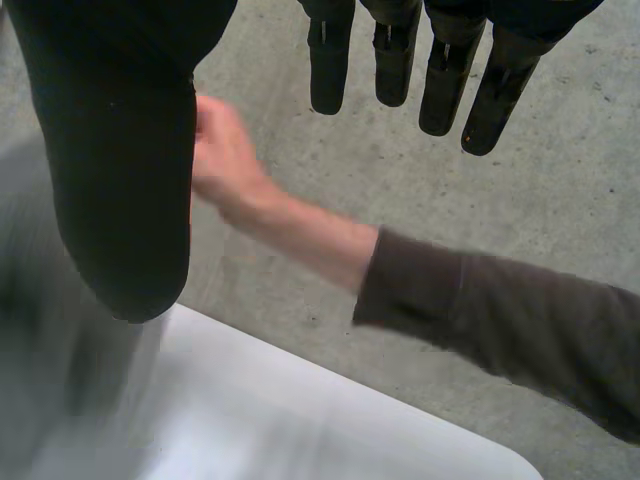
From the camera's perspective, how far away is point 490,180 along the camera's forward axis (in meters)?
0.651

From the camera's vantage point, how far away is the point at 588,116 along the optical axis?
0.617 metres

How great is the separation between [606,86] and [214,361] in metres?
0.753

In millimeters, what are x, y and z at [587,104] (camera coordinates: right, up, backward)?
(428, 209, -616)

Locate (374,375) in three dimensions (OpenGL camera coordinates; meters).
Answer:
(0.106, -0.253, -0.717)

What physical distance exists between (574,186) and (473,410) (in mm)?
419

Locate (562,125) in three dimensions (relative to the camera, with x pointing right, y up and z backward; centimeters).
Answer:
(39.4, 17.8, -62.5)

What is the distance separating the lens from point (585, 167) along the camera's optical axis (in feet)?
2.055

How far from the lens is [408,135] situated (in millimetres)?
664

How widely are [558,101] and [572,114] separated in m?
0.030

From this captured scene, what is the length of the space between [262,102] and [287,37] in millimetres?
118

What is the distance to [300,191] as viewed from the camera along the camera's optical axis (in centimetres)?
70.5

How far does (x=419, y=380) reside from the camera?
705mm

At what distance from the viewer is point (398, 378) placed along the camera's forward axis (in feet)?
2.330

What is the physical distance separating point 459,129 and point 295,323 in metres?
0.444

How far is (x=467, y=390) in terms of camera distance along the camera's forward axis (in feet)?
2.274

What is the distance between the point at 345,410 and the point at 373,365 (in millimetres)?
113

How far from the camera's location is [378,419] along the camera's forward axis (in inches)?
25.01
